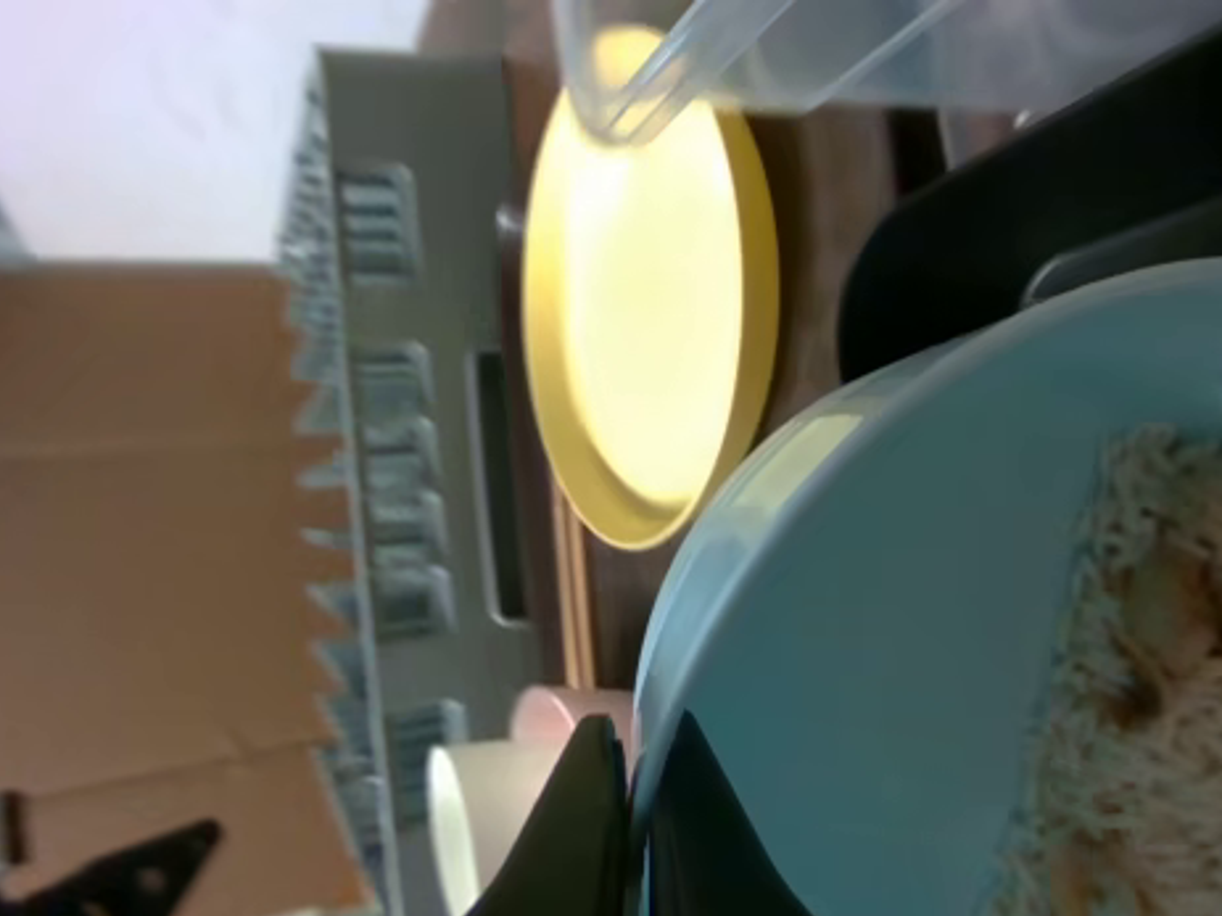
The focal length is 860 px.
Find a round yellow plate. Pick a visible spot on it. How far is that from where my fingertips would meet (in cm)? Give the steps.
Where the fingertips would meet: at (618, 786), depth ~ 9.5 cm
Round yellow plate: at (647, 265), depth ~ 31.9 cm
Ahead = object depth - fingertip depth = 31.9 - 9.5 = 22.4 cm
Right of the fingertips ~ 1.1 cm
Down from the fingertips ~ -11.1 cm
Total distance = sqrt(ahead**2 + right**2 + down**2) = sqrt(22.4**2 + 1.1**2 + (-11.1)**2) = 25.0 cm
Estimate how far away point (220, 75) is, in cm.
67.1
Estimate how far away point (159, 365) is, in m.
0.962
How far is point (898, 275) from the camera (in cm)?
17.5
